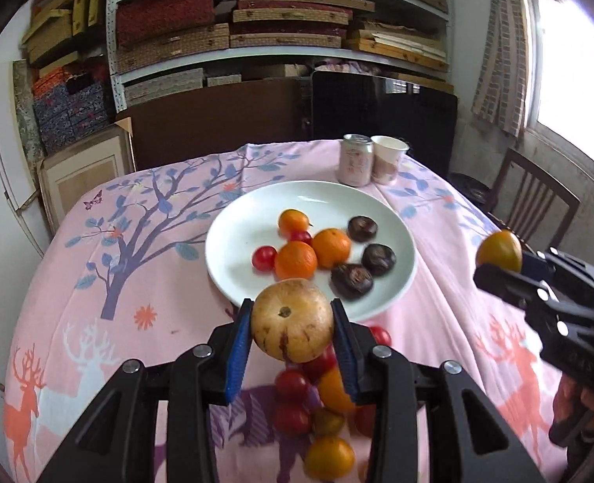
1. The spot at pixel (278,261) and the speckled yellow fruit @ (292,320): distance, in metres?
0.152 metres
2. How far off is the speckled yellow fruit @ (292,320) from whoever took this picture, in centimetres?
9.7 centimetres
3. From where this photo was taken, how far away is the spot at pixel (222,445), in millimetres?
139 millimetres
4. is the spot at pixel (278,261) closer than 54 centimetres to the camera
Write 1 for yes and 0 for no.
1
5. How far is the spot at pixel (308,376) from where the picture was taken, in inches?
6.9 inches
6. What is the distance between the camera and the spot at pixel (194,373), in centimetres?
6.3 centimetres
